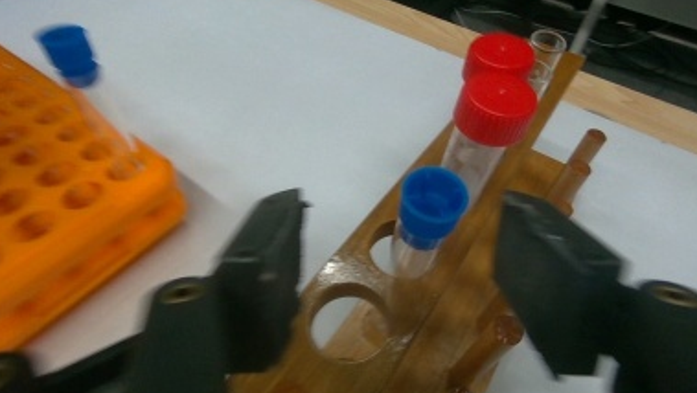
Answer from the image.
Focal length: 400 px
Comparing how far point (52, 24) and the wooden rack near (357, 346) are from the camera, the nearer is the wooden rack near (357, 346).
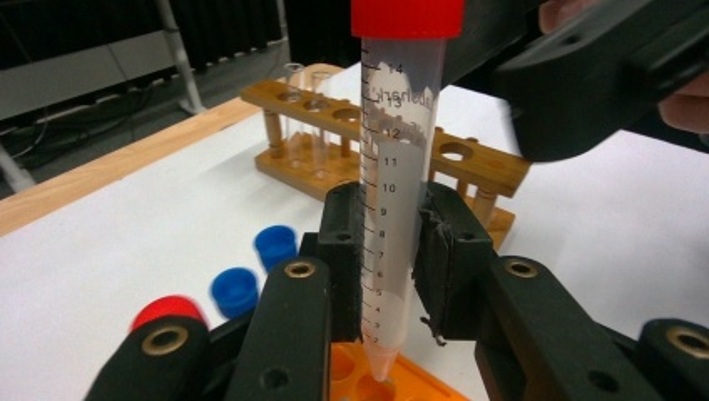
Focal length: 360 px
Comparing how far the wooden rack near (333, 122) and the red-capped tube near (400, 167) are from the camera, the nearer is the red-capped tube.
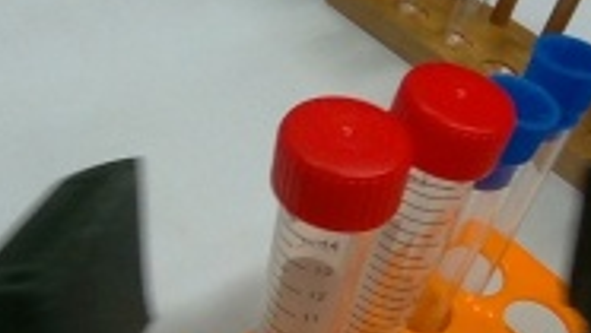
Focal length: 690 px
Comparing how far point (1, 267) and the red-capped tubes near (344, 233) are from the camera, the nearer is point (1, 267).
